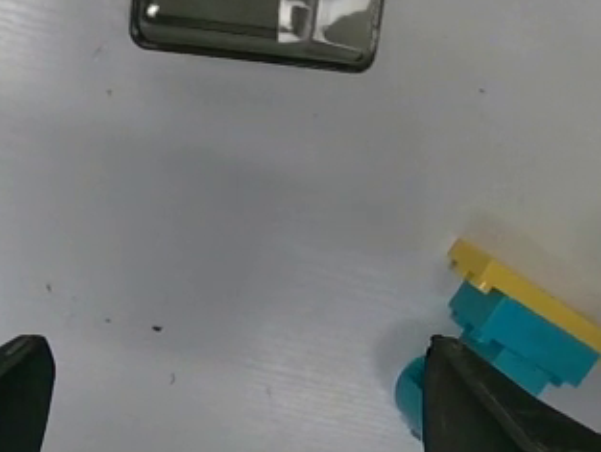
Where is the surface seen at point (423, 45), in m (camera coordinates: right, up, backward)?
(0.051, 0.075, -0.324)

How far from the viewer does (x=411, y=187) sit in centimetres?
34.0

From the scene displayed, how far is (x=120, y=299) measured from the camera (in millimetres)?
316

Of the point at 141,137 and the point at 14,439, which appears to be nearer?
the point at 14,439

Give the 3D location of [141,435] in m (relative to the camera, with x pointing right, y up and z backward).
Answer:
(-0.073, -0.096, -0.336)

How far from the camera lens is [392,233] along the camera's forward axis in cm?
34.3

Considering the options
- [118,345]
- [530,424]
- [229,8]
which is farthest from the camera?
[118,345]

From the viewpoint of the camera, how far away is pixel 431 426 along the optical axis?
0.135 m

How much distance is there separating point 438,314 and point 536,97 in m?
0.107

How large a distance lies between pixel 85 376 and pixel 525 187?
21.6 centimetres

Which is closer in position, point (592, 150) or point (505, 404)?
point (505, 404)

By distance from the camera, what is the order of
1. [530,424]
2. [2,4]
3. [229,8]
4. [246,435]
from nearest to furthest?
[530,424]
[2,4]
[229,8]
[246,435]

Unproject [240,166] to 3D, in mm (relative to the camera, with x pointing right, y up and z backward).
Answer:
(-25, 25, -316)

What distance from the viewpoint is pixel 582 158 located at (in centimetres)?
36.0

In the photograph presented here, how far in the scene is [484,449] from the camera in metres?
0.104

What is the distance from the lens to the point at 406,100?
32.9cm

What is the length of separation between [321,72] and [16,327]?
6.52 inches

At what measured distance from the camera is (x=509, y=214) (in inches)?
14.05

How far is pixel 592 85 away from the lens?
351 millimetres

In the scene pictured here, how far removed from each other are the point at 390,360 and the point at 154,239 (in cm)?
12.8

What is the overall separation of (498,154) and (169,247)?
0.498 ft

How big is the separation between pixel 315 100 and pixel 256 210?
0.170 ft

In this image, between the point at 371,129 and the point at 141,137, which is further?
the point at 371,129
